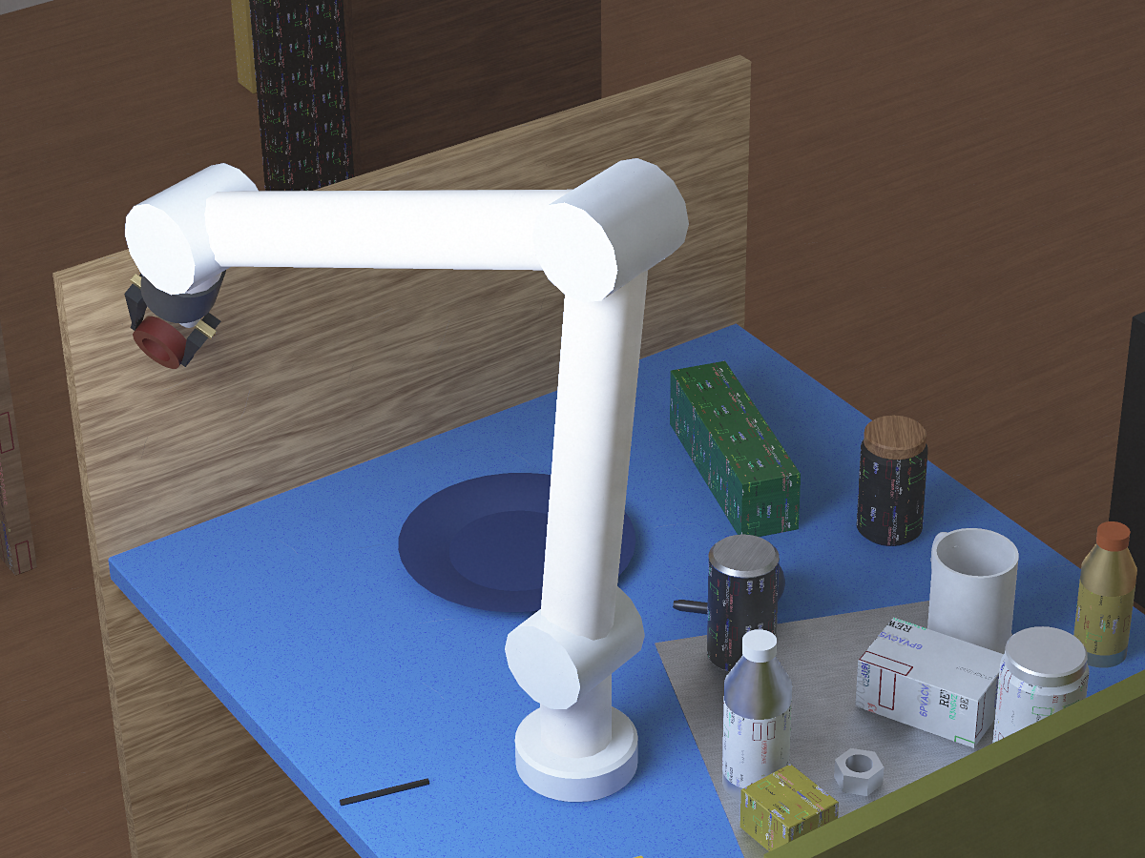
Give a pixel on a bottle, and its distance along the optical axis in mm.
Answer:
[1106,597], 2575 mm

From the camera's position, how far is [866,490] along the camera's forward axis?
2760 mm

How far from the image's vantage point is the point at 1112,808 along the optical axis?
1.971 m

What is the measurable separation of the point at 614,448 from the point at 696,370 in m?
0.680

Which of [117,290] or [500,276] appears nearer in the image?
[117,290]

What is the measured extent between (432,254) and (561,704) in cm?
43.6

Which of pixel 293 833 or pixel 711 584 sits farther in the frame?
pixel 293 833

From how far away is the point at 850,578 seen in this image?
274.4 cm

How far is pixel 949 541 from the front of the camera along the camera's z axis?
262.2 cm

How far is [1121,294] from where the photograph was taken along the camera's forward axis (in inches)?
186.68

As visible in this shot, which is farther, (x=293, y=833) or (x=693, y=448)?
(x=293, y=833)

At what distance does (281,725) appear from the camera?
256.5 cm

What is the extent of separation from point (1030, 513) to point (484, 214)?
7.120ft

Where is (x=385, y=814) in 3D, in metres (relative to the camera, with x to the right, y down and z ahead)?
(-0.167, 0.344, 2.460)

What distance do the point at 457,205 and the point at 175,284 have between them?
11.53 inches

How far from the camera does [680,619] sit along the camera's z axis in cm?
269.2

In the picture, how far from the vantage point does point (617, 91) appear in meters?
5.410

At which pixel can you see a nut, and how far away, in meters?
(859, 771), 2.497 meters

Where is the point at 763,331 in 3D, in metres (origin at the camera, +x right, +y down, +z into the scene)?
(0.323, -0.165, 4.655)
